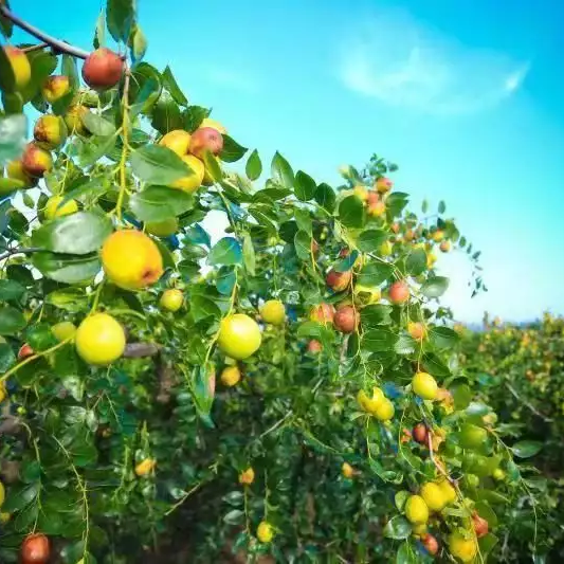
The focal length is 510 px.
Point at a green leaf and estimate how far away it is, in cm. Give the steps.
Location: (73, 233)
Endpoints: (32, 240), (111, 226)
Span in pixels = √((111 − 32)² + (240 − 226)²) = 80 px
Real span ≈ 3.5 cm
Depth = focal length × real span / span in pixels = 510 × 3.5 / 80 = 22.3 cm
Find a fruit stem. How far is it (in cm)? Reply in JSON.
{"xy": [33, 358], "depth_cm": 26.4}
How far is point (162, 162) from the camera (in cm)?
24.0
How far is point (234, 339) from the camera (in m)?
0.290
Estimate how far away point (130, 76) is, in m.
0.284
